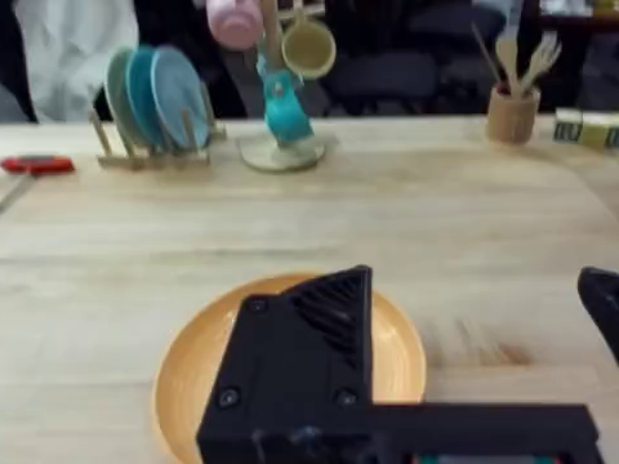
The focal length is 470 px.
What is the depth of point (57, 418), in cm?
30.0
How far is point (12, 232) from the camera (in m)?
0.433
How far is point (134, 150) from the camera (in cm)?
53.0
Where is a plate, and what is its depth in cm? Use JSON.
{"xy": [174, 77], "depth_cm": 54.6}
